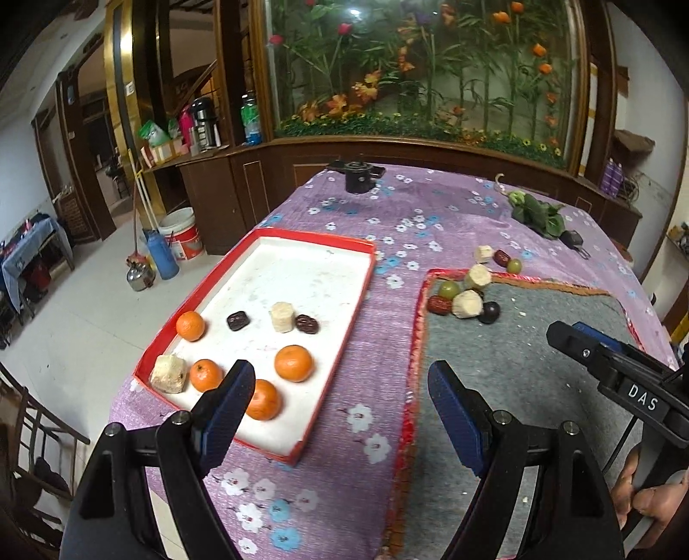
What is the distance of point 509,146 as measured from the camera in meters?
1.04

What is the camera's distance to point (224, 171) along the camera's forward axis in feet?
4.20

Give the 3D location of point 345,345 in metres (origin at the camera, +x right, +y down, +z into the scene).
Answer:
(0.004, 0.055, 0.270)

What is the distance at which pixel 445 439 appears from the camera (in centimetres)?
18.5

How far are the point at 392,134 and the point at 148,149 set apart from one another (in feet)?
5.29

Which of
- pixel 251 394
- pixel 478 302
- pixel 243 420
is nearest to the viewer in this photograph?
pixel 251 394

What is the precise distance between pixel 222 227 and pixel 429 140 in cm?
134.1

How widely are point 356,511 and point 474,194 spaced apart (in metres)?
0.67

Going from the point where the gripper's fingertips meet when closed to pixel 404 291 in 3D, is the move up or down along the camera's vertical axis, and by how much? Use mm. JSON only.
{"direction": "up", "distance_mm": 35}

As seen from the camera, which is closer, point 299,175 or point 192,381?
point 192,381

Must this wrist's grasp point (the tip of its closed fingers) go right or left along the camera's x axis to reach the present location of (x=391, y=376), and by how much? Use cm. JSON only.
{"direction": "right", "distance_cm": 4.7}

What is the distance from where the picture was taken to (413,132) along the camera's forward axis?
116.5cm

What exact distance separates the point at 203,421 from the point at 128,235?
10.822 feet

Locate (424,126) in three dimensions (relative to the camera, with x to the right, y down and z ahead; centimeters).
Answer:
(42.9, -85.7, 113.2)

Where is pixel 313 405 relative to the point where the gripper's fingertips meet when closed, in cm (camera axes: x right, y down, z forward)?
(-2.5, 6.6, 9.0)

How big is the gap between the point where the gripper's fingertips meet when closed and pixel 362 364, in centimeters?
12.9

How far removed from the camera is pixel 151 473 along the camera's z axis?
6.05 inches

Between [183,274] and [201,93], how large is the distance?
4.368 feet

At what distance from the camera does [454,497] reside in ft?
0.48

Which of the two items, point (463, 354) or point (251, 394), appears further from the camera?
point (463, 354)

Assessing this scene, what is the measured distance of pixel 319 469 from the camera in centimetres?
17.7

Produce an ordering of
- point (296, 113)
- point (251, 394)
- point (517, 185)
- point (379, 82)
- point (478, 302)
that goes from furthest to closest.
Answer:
point (296, 113) → point (517, 185) → point (379, 82) → point (478, 302) → point (251, 394)

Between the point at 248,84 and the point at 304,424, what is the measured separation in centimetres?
174.6

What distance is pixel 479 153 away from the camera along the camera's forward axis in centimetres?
106.8

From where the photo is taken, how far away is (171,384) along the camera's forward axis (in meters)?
0.21

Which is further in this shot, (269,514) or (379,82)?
(379,82)

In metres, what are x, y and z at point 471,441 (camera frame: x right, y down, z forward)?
(0.040, 0.046, 0.066)
